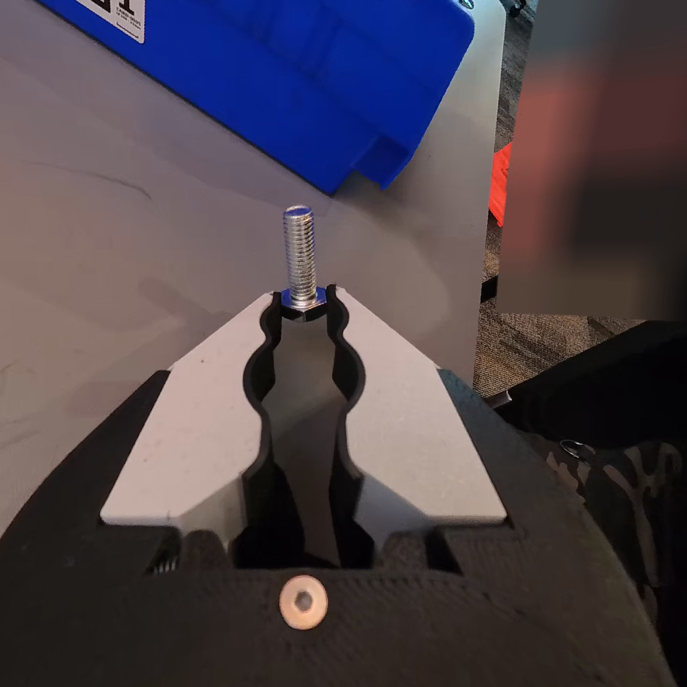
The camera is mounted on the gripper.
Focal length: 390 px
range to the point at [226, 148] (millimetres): 193
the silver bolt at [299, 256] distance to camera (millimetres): 123
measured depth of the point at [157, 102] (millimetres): 180
